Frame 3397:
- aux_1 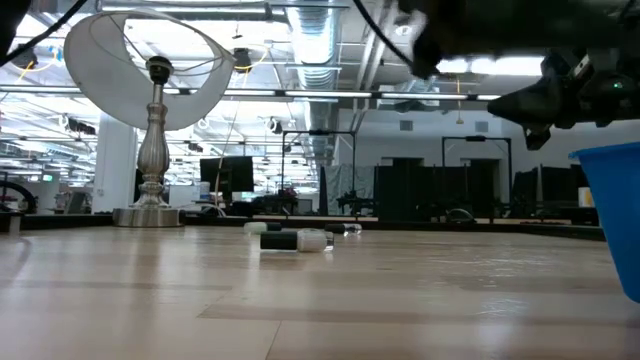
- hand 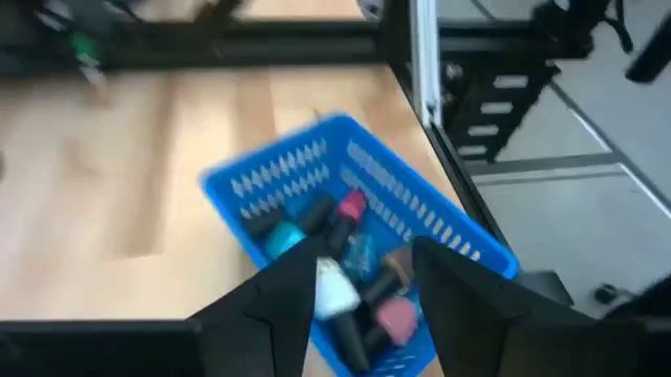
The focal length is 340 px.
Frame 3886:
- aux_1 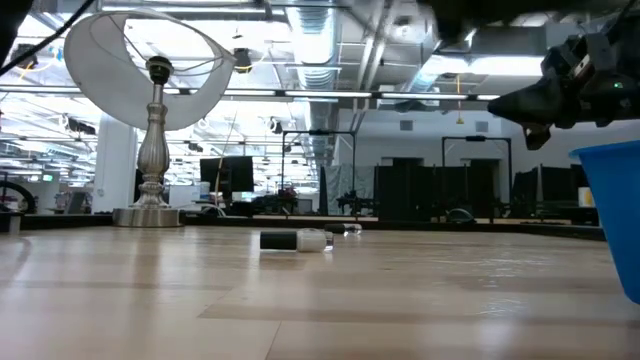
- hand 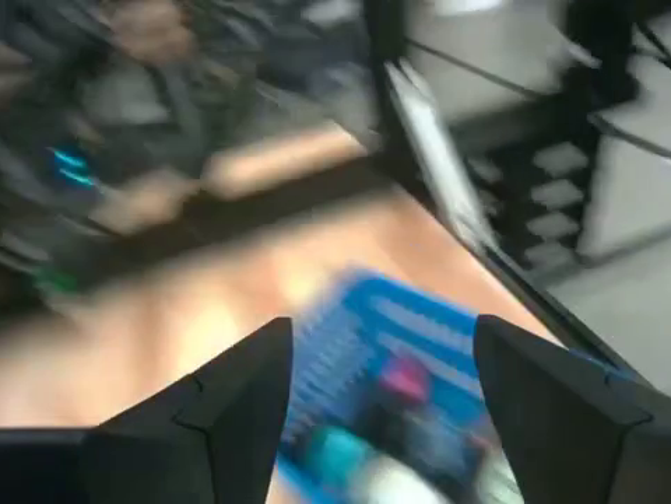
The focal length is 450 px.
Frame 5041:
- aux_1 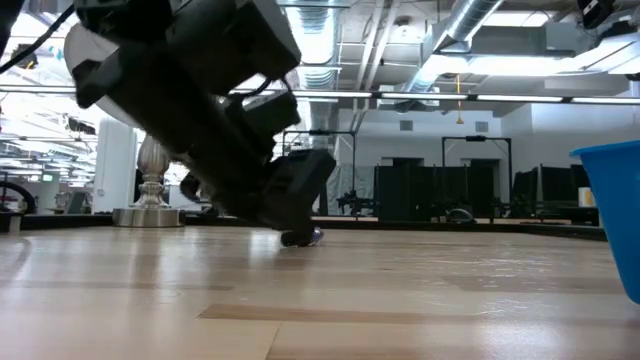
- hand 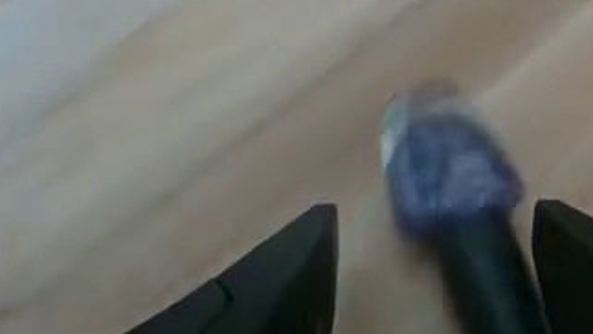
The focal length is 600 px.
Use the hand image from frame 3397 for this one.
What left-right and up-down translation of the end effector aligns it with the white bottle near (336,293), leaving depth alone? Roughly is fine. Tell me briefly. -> 1 cm left and 7 cm down.
